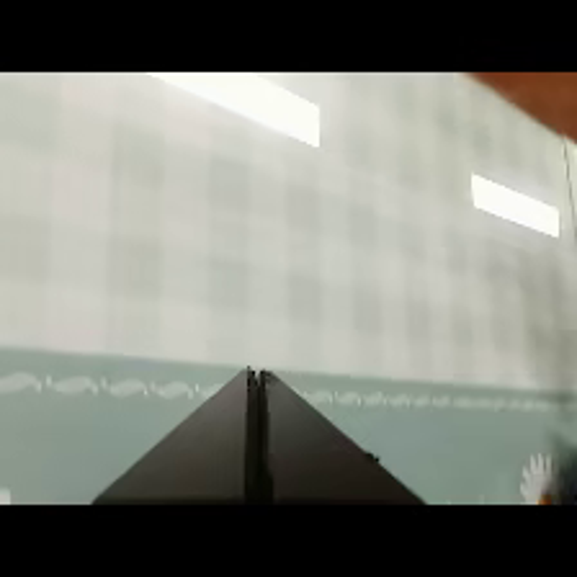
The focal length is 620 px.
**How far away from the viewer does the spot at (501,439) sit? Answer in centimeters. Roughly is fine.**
65 cm

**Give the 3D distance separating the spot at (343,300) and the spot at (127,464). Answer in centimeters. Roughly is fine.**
24 cm

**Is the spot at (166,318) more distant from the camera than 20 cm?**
yes

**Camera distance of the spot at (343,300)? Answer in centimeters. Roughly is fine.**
53 cm

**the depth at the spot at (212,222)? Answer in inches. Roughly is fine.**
18 in

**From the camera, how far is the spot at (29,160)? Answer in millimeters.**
373 mm

